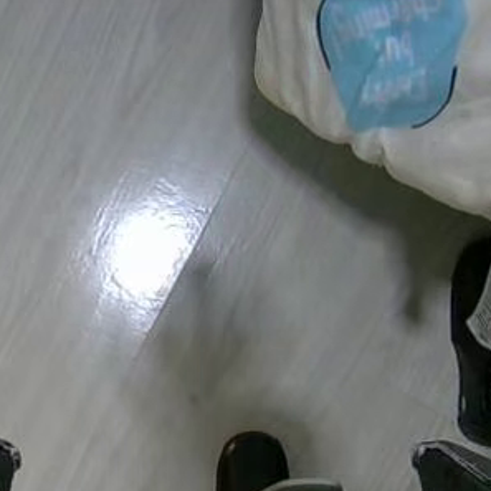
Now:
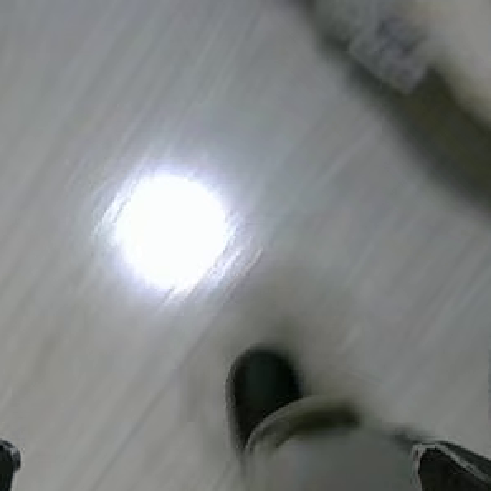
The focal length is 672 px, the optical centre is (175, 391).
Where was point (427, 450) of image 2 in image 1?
on the gripper
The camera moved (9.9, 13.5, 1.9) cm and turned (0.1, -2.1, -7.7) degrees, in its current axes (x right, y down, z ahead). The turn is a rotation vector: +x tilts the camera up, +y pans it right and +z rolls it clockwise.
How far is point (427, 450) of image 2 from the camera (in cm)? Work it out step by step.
Same point in image 1: it moves with the camera, so can't triangulate
Estimated depth ≈ 11.3 cm
